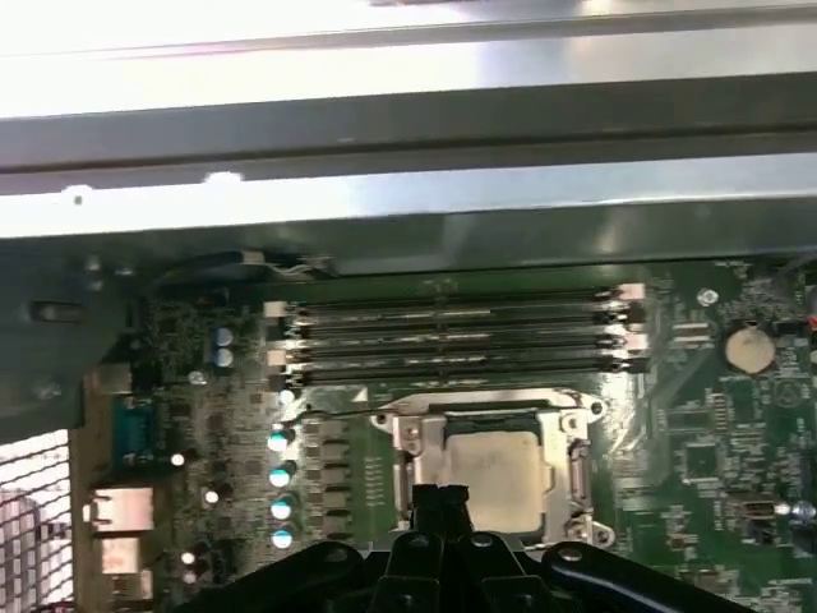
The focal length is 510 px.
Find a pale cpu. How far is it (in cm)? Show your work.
Position in the image: (507, 470)
Opposite edges: (439, 482), (544, 482)
Size in the image = 544 - 439 = 105 px
Real size ~ 4.4 cm
Distance = focal length * real size / size in the image = 510 * 4.4 / 105 = 21.4 cm
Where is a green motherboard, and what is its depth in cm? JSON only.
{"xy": [696, 446], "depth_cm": 22.0}
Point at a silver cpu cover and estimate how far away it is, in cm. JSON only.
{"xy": [405, 448], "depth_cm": 22.0}
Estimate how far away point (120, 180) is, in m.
0.078
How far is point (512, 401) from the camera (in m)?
0.220
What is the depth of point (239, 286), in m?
0.228
